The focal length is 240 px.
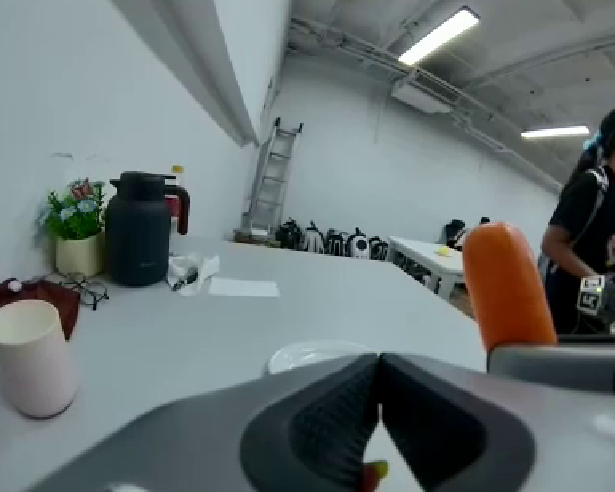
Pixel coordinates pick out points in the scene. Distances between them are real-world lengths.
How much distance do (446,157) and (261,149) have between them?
118.94 inches

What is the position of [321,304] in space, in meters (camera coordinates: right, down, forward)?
(0.029, 0.127, 0.523)

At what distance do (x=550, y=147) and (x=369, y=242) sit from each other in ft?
14.984

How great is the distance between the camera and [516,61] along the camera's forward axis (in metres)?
1.817

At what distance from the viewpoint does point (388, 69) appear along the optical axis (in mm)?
2773

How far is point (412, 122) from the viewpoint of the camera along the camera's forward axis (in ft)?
11.010

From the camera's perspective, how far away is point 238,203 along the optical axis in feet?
9.716

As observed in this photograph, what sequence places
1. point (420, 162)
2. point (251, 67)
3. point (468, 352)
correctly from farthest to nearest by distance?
point (420, 162), point (251, 67), point (468, 352)

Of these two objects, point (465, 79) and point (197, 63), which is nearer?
point (197, 63)

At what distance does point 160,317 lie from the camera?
383mm

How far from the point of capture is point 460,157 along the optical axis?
11.565 feet

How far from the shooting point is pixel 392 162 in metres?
3.447

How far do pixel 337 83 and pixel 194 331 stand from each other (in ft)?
12.466

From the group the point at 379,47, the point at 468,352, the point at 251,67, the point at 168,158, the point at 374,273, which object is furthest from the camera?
the point at 379,47

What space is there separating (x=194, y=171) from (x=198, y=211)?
0.298 m

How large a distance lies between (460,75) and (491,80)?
489 millimetres

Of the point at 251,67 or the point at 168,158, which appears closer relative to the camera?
the point at 168,158

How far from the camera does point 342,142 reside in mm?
3328

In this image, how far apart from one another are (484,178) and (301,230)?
3.583 meters

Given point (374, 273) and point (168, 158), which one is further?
point (168, 158)

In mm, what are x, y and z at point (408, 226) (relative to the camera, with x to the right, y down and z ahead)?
(1620, -323, 3667)

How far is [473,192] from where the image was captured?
3.669 metres

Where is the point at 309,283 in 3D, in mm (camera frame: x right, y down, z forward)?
(3, 97, 632)
